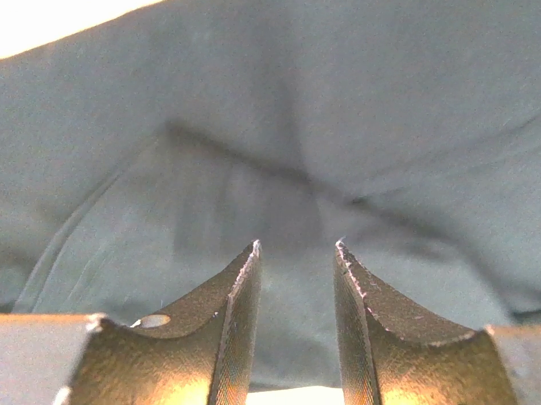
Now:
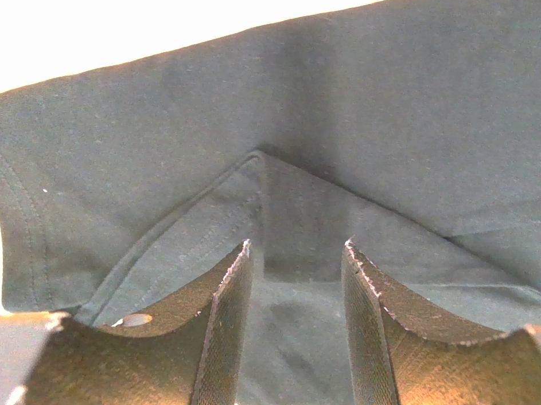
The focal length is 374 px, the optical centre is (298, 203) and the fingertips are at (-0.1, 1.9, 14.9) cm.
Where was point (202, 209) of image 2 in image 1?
[113, 196]
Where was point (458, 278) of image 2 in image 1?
[368, 240]
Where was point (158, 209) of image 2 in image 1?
[71, 198]
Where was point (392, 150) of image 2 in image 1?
[291, 118]
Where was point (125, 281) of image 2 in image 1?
[52, 273]
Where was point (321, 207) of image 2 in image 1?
[231, 180]
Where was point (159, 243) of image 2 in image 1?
[77, 233]
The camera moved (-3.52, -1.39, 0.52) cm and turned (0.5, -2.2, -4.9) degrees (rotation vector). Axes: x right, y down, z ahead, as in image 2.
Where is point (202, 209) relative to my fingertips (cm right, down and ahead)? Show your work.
Same point in image 1: (113, 196)
Lens distortion: small
Without the rotation = (113, 196) rotated by (-0.5, 2.2, 4.9) degrees = (132, 184)
Shift in x = 132 - 202 = -70 px
Pixels from centre = 132 - 298 = -166 px
Depth = (focal length * move right - pixels from centre * move ahead) / shift = (374 * (-3.52) - (-166) * 0.52) / (-70) = (-1316.48 - (-86.32)) / (-70) = -1230.16 / (-70) = 17.6 cm
Right of the camera = (x - centre x) * depth / focal length = (202 - 298) * 17.6 / 374 = -4.5 cm
Down from the camera = (y - centre y) * depth / focal length = (209 - 203) * 17.6 / 374 = 0.3 cm
From the fingertips = (right, down, depth) - fingertips = (-4.5, 0.3, 17.6) - (-0.1, 1.9, 14.9) = (-4.4, -1.6, 2.7) cm
Would the fingertips close on that exact spot? no
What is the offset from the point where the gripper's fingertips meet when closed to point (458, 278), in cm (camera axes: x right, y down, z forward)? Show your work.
Same point in image 1: (368, 240)
Lens distortion: small
Without the rotation = (368, 240) rotated by (-0.5, 2.2, 4.9) degrees = (379, 250)
Shift in x = 379 - 458 = -79 px
Pixels from centre = 379 - 298 = 81 px
Depth = (focal length * move right - pixels from centre * move ahead) / shift = (374 * (-3.52) - 81 * 0.52) / (-79) = (-1316.48 - 42.12) / (-79) = -1358.6 / (-79) = 17.2 cm
Right of the camera = (x - centre x) * depth / focal length = (458 - 298) * 17.2 / 374 = 7.4 cm
Down from the camera = (y - centre y) * depth / focal length = (278 - 203) * 17.2 / 374 = 3.4 cm
From the fingertips = (right, down, depth) - fingertips = (7.4, 3.4, 17.2) - (-0.1, 1.9, 14.9) = (7.5, 1.5, 2.3) cm
Would the fingertips close on that exact spot? no
